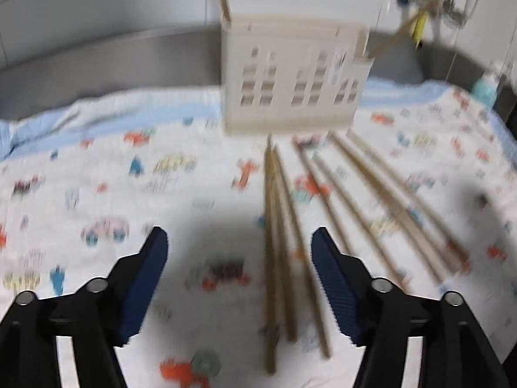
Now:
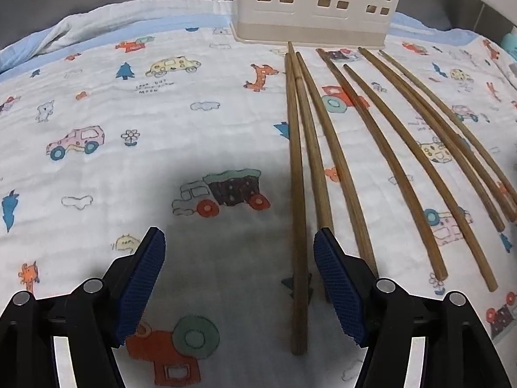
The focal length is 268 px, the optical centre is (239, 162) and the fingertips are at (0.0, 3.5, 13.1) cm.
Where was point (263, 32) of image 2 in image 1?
[247, 127]
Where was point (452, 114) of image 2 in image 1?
[406, 187]
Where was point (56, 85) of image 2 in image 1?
[77, 172]
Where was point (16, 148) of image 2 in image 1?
[52, 230]
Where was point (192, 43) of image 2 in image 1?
[189, 138]
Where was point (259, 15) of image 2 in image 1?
[243, 114]
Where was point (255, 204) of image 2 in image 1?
[240, 282]
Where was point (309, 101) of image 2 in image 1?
[283, 194]
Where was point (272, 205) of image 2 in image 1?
[252, 283]
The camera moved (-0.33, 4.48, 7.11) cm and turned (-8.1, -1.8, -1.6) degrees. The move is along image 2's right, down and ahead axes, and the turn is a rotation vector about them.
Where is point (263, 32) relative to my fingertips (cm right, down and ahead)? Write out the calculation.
Same point in image 1: (247, 127)
Lens distortion: too large to triangulate
Depth by eye ≈ 25.5 cm
Right of the camera ≈ 2.4 cm
Down from the camera ≈ -13.5 cm
From the fingertips = (right, down, depth) − fingertips = (2.4, -13.5, 25.5) − (0.0, 3.5, 13.1) = (2.4, -17.0, 12.4) cm
Is that point where the fingertips would close? no
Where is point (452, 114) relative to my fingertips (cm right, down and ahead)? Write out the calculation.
Same point in image 1: (406, 187)
Lens distortion: too large to triangulate
Depth by eye ≈ 20.8 cm
Right of the camera ≈ 21.8 cm
Down from the camera ≈ -5.0 cm
From the fingertips = (right, down, depth) − fingertips = (21.8, -5.0, 20.8) − (0.0, 3.5, 13.1) = (21.8, -8.5, 7.7) cm
Is that point where the fingertips would close? no
